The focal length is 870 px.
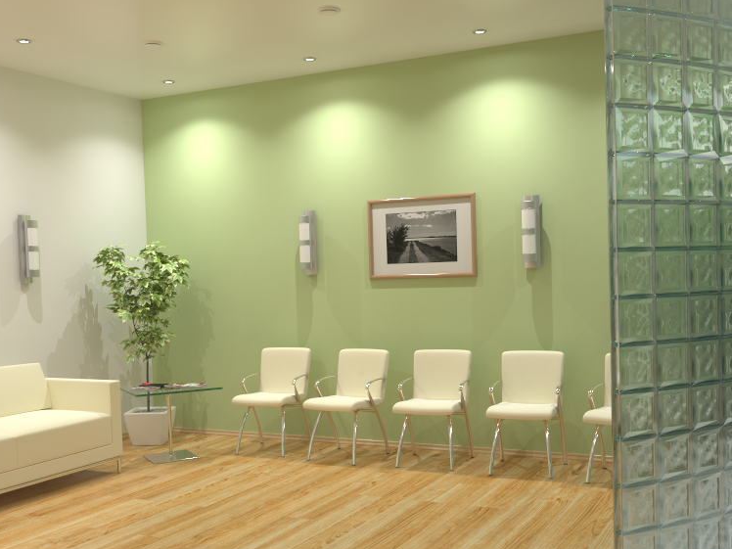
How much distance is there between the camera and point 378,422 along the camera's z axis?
766cm

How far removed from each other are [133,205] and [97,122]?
2.87 feet

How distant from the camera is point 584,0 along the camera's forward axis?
6007mm

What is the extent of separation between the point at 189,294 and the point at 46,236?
4.95 ft

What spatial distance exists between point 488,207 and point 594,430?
1.98m

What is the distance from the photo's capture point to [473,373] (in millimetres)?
7257

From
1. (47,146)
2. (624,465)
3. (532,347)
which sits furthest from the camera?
(47,146)

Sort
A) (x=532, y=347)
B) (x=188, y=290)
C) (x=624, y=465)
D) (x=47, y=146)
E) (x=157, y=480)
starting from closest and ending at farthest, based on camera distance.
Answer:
1. (x=624, y=465)
2. (x=157, y=480)
3. (x=532, y=347)
4. (x=47, y=146)
5. (x=188, y=290)

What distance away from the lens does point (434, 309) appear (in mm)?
7404

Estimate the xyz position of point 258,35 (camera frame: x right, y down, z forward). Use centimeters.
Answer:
(-81, -180, 662)

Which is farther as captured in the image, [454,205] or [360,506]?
[454,205]

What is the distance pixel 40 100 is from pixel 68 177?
0.71 meters

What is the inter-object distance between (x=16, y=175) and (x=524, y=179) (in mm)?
4251

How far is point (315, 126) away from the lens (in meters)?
7.91

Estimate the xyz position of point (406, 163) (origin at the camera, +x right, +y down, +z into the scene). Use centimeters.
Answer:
(35, -95, 751)

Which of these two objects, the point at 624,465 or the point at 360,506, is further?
the point at 360,506

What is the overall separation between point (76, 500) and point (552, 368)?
3670 mm

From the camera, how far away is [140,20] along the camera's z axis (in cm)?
613

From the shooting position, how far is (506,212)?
7.11 meters

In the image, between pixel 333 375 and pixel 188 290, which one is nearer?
pixel 333 375

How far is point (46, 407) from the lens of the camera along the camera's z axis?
7.04m

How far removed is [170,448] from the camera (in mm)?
7427

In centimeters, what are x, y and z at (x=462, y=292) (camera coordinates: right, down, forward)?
(81, 15, 729)
